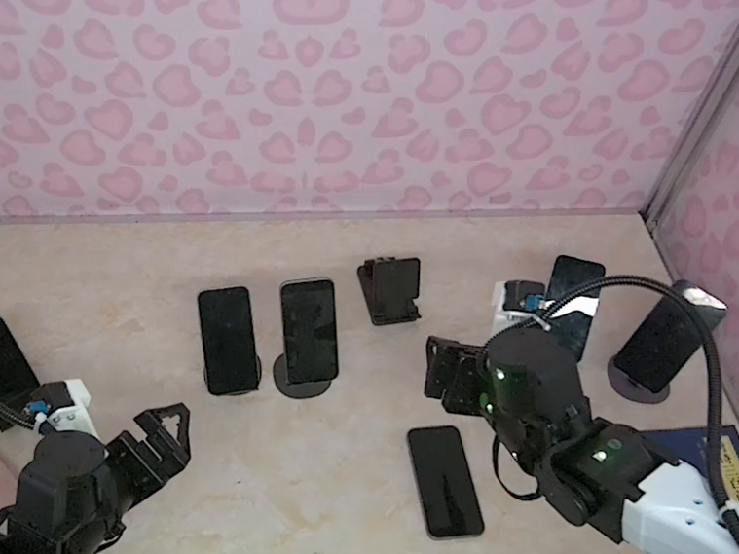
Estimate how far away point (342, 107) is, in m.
1.10
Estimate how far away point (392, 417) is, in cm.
99.4
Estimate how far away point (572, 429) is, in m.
0.61
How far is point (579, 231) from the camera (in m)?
1.22
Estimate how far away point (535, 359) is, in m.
0.60
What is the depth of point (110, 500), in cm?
66.1
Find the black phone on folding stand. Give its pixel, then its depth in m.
(438, 471), 0.936 m
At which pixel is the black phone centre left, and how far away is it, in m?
(229, 342), 0.968 m
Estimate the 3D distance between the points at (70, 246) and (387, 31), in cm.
59.9
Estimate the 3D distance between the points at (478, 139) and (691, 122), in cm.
32.1
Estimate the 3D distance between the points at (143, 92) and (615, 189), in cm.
80.0
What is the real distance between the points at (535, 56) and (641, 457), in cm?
65.7
